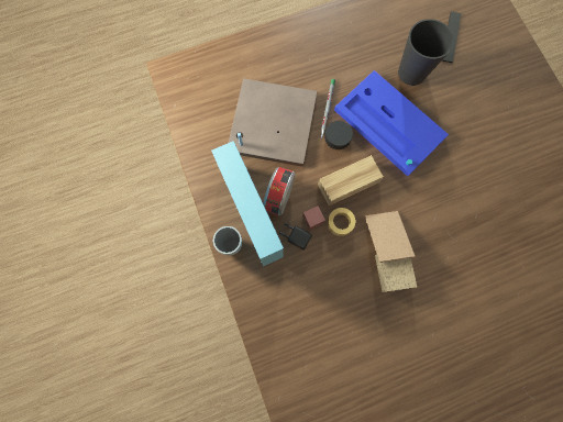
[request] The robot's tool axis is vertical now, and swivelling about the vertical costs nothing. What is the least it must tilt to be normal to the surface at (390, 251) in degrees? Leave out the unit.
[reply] 23
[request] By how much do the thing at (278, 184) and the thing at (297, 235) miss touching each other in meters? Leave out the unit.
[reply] 0.019
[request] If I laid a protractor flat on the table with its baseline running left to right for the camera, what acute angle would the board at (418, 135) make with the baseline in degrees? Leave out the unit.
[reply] 45
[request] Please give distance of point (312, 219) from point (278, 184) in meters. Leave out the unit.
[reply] 0.096
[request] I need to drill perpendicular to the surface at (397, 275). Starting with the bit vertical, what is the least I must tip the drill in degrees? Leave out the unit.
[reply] 0
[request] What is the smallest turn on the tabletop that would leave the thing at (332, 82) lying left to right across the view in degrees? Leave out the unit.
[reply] 78
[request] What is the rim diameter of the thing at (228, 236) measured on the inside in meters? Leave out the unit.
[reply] 0.043
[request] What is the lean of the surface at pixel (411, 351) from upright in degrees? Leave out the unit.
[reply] 90
